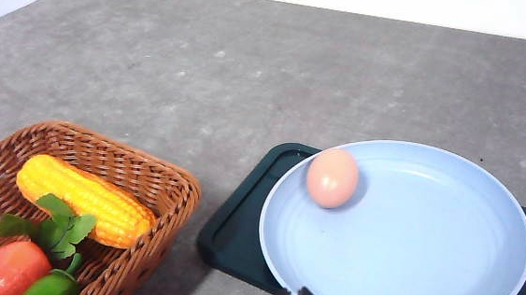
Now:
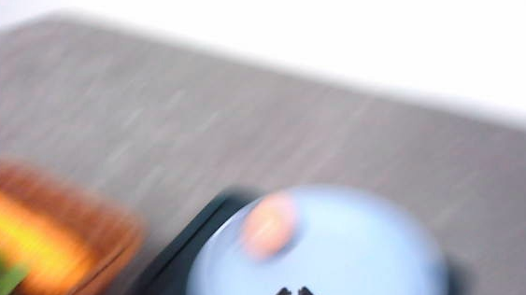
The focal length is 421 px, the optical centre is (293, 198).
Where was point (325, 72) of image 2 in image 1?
[381, 12]
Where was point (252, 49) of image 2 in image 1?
out of view
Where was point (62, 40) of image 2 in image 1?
out of view
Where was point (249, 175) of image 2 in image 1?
[304, 128]
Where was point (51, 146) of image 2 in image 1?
[103, 107]
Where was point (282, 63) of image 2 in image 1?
[333, 6]
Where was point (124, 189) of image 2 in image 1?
[177, 147]
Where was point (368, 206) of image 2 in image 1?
[438, 157]
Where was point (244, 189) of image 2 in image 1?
[298, 143]
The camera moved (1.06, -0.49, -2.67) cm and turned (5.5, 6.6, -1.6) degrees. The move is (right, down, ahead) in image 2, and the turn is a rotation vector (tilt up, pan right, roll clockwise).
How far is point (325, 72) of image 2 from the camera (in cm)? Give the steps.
Match in image 1: (381, 12)
Lens distortion: small
With the camera's turn undone = (381, 12) rotated by (-5.5, -6.6, 1.6) degrees = (333, 63)
Shift in y = 63 - 72 = -9 px, too small to triangulate
Depth ≈ 71.5 cm
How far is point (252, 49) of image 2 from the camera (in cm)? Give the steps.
Match in image 1: out of view, so can't triangulate
Depth ≈ 76.1 cm
